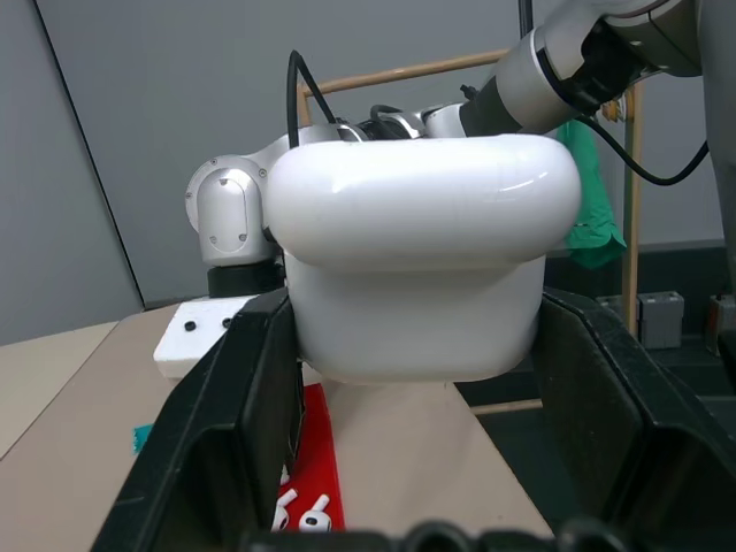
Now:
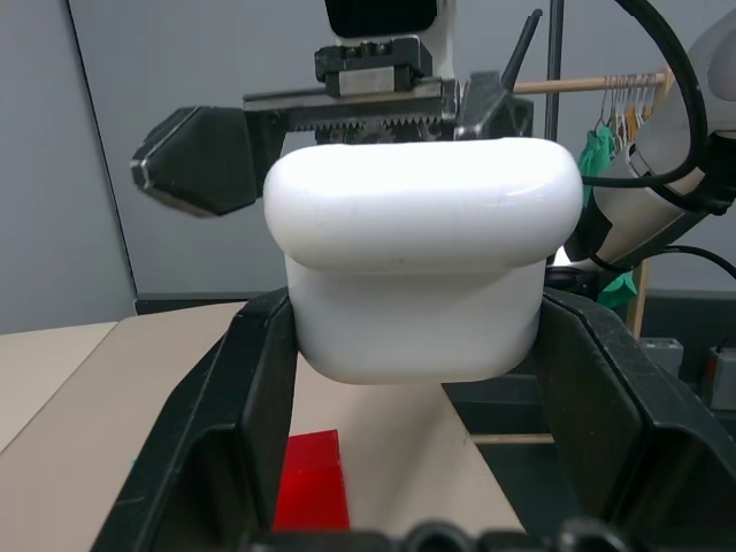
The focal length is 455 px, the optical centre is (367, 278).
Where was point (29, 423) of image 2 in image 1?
[43, 414]
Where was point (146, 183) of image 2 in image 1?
moved
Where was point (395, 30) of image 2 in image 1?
out of view
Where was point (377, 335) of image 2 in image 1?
moved
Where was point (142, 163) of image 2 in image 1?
moved
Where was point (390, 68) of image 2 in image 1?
out of view
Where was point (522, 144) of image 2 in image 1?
on the gripper
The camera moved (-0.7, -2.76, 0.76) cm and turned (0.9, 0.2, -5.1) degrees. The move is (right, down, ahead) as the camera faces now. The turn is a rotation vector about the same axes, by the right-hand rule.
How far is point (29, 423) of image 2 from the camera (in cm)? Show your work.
Match in image 1: (43, 414)
Lens distortion: small
With the camera's turn undone = (43, 414) rotated by (-0.9, -0.2, 5.1) degrees = (28, 392)
Disparity in y = 392 - 423 = -31 px
Pixels from centre = 392 - 278 = 114 px
Depth = (focal length × move down - pixels from centre × move ahead) / disparity = (455 × (-2.76) - 114 × 0.76) / (-31) = (-1255.8 - 86.64) / (-31) = -1342.44 / (-31) = 43.3 cm
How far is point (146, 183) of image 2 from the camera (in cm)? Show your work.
Match in image 1: it moved, so can't triangulate
Depth by eye ≈ 8.5 cm
